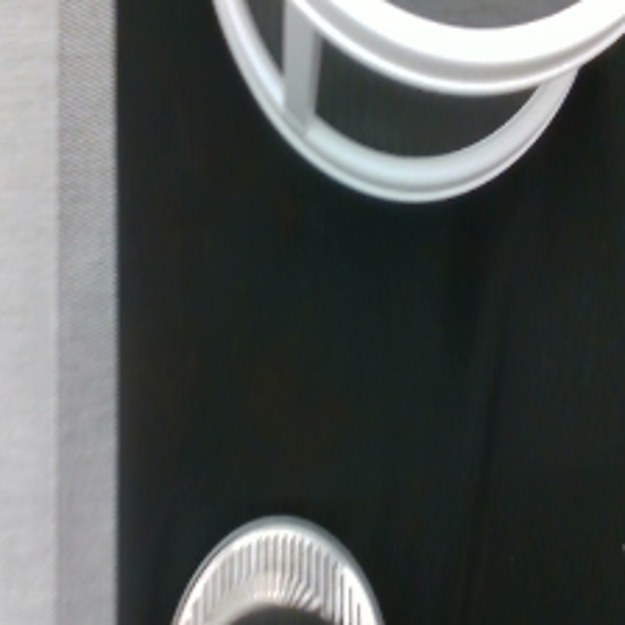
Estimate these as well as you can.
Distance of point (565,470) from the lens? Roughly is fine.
Approx. 50 centimeters.
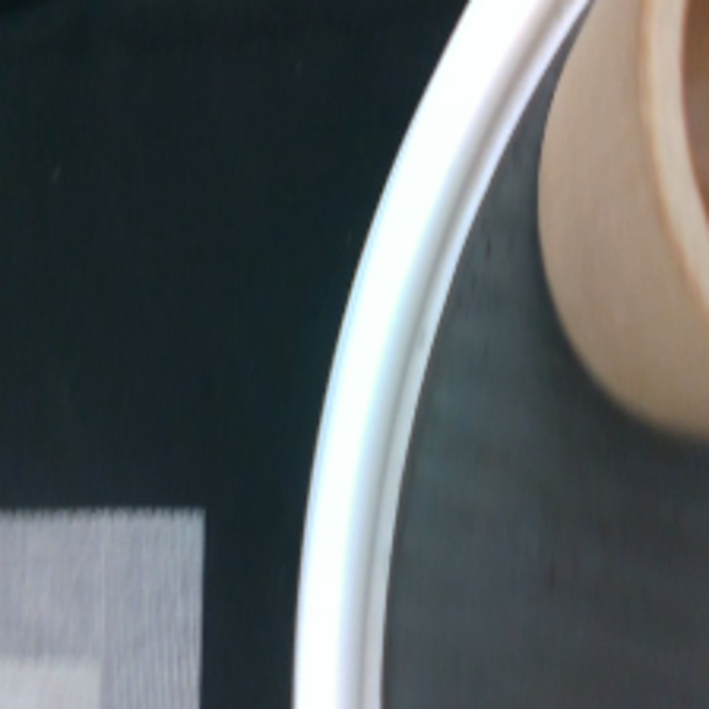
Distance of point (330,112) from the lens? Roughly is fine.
Approx. 34 centimeters.
